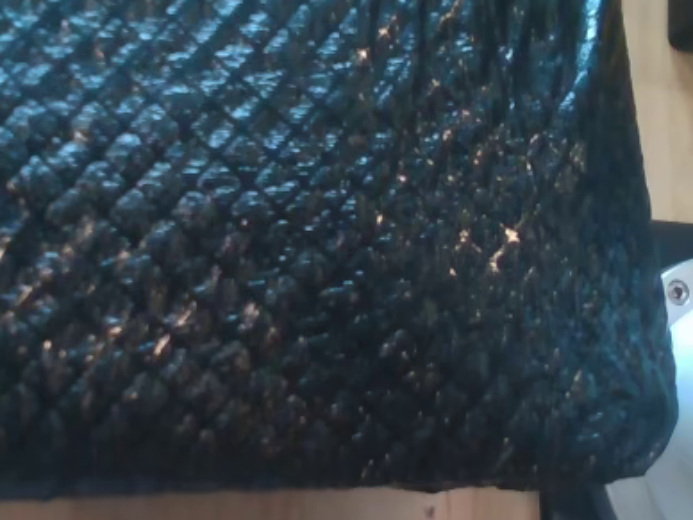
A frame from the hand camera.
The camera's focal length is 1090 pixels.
* **the spot at pixel (52,63) depth (centimeters):** 22
* **nearer the camera, the spot at pixel (518,77) or the spot at pixel (272,404):** spot at pixel (272,404)
* **depth at the spot at pixel (309,295) (centimeters):** 23
* **which nearer the spot at pixel (409,2) vs the spot at pixel (233,476):** spot at pixel (233,476)
* **depth to the spot at pixel (250,72) (centimeters):** 24
* **real distance the spot at pixel (309,295) to the spot at pixel (250,72) (centimeters):** 5
* **d(the spot at pixel (409,2), the spot at pixel (233,476)) (centimeters):** 12
